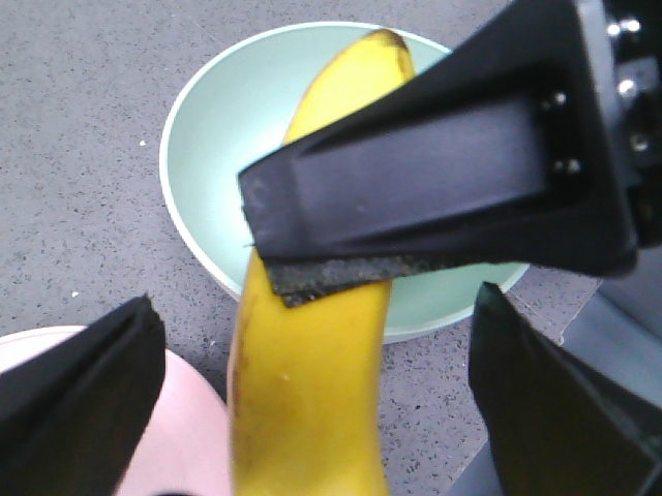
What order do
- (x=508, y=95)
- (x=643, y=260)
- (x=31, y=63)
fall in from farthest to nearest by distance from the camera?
(x=31, y=63)
(x=643, y=260)
(x=508, y=95)

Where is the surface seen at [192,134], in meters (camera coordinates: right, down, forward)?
(-0.074, -0.048, 0.271)

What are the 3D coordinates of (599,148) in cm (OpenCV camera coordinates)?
(4.2, -1.2, 8.1)

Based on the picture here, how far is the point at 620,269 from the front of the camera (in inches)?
3.15

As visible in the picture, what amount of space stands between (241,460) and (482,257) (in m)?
0.07

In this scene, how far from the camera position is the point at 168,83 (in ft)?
1.32

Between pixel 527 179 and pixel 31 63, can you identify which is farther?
pixel 31 63

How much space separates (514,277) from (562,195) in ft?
0.51

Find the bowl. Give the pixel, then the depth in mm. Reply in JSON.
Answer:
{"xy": [238, 135], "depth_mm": 314}

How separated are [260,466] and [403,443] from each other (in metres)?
0.18

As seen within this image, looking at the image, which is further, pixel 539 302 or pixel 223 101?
pixel 539 302

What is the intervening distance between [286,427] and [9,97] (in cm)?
37.5

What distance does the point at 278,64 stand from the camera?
308 mm

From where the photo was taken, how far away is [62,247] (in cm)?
31.9

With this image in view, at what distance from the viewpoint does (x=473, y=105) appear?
9.2 cm

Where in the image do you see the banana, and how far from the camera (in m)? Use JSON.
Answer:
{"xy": [310, 393], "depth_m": 0.113}

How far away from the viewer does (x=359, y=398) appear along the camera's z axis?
0.384 ft

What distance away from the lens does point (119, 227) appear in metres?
0.33

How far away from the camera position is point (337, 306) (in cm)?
11.4
